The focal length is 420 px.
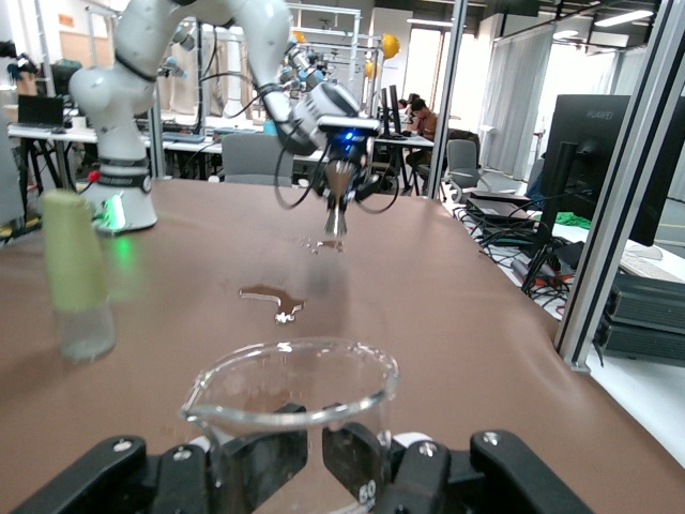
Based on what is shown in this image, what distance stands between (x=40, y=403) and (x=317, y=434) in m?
0.570

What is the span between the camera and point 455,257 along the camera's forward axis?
3.672 feet

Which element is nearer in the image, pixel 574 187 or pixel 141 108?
pixel 141 108

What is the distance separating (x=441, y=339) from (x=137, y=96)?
87.1 centimetres

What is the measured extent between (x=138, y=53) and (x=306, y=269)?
59.7 cm

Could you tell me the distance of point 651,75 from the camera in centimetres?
53.8

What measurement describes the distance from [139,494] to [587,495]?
0.520 m

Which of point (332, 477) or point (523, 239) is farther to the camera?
point (523, 239)

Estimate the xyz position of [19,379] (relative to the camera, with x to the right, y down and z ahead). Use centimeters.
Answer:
(-43.3, 16.1, 54.6)

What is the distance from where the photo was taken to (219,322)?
721 mm

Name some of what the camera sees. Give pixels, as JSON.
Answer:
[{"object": "clear glass beaker", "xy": [289, 402]}]

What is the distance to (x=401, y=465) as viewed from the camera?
0.349 feet

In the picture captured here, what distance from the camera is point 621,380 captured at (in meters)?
0.675

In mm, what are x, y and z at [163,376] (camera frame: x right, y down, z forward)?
(-255, 165, 578)

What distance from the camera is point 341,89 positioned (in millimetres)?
778

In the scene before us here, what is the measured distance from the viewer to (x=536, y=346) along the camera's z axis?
733mm

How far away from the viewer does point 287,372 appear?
0.541ft

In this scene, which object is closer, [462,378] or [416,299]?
[462,378]
